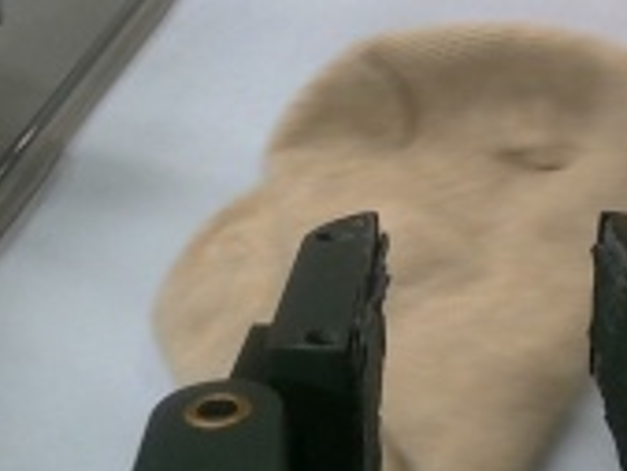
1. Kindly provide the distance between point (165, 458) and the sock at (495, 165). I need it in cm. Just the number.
10.2
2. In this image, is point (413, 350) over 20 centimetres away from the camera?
Nope.
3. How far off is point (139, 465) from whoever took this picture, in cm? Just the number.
6.6
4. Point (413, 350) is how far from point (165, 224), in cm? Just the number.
8.9
